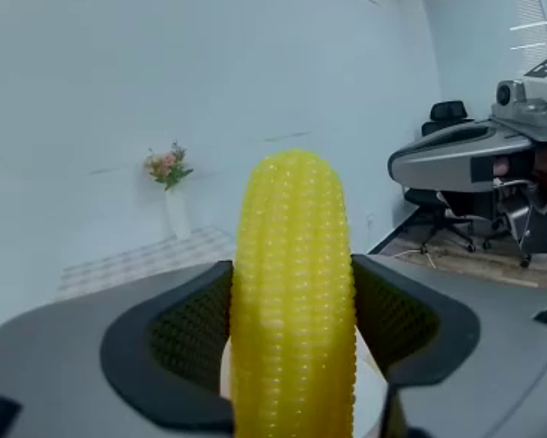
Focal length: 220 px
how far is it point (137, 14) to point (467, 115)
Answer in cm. approx. 235.4 cm
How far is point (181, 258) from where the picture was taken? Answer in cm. approx. 70.5 cm
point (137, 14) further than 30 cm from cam yes
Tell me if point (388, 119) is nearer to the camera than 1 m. no
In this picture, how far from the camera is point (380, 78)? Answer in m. approx. 1.378 m
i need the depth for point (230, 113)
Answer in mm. approx. 852 mm
